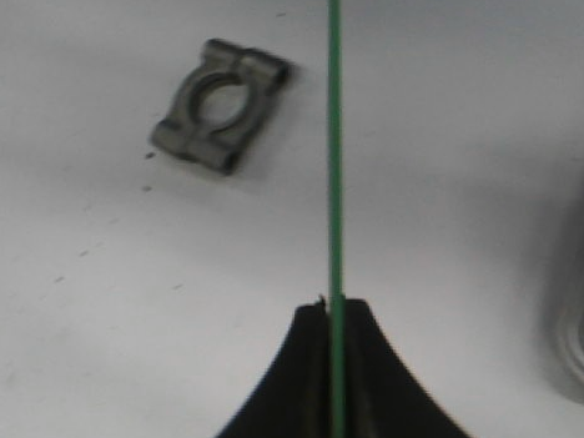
Depth order question: does the spot at pixel <278, 406> come after the spot at pixel <486, 152> going away from the camera? -> No.
Work out how far the spot at pixel <337, 194> is from the camera's viewpoint. -> 24.0 cm.
need distance the spot at pixel <337, 194> to the spot at pixel <278, 406> -> 16.4 cm.
What's the straight distance from the spot at pixel <434, 316> over to the spot at pixel <157, 245>? -> 11.6 cm.
